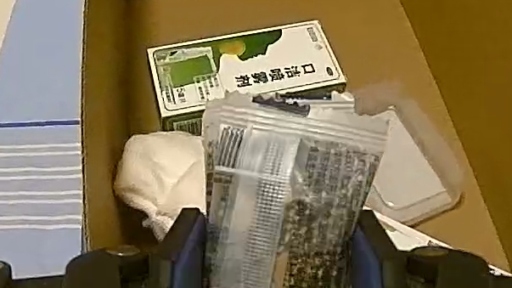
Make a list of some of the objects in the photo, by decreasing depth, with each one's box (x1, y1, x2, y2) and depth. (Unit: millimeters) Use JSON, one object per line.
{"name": "green white medicine box", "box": [147, 20, 346, 134], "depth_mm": 396}
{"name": "white crumpled tissue", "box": [114, 132, 206, 240], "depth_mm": 306}

